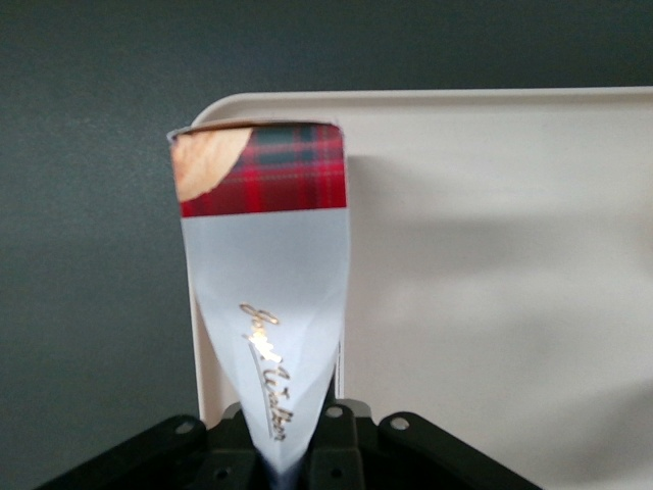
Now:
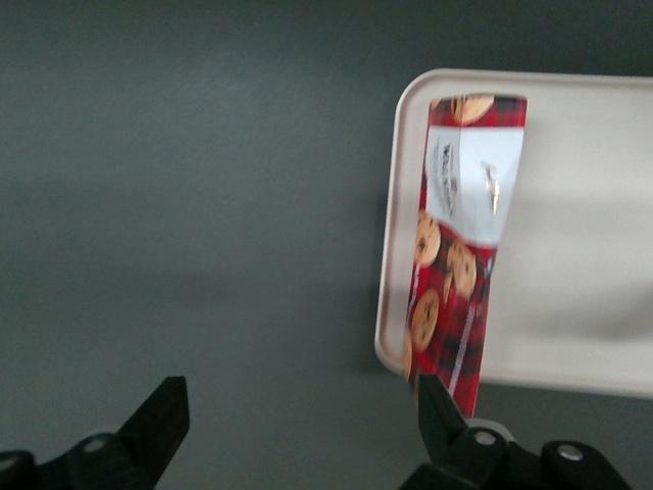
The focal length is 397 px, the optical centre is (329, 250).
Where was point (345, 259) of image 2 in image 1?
[151, 402]
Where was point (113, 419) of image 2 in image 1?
out of view
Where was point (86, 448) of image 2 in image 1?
on the gripper
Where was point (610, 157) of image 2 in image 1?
[530, 205]
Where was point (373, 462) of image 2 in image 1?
out of view
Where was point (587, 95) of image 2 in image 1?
[479, 116]
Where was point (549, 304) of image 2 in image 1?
[481, 434]
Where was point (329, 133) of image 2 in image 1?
[90, 205]
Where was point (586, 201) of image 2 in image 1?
[507, 274]
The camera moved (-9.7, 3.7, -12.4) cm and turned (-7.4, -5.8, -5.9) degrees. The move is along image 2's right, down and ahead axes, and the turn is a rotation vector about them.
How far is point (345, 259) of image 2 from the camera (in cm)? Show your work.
Same point in image 1: (151, 402)
Lens distortion: small
Without the rotation = (151, 402) rotated by (7.4, 5.8, 5.9) degrees = (192, 326)
Parallax in x = 192 − 345 = -153 px
Pixels from centre = 192 − 329 = -137 px
Depth = (focal length × move right − pixels from centre × move ahead) ÷ parallax = (397 × (-9.7) − (-137) × (-12.4)) ÷ (-153) = (-3850.9 − 1698.8) ÷ (-153) = -5549.7 ÷ (-153) = 36.3 cm
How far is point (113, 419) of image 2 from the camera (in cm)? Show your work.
Same point in image 1: out of view, so can't triangulate
Depth by eye ≈ 43.4 cm
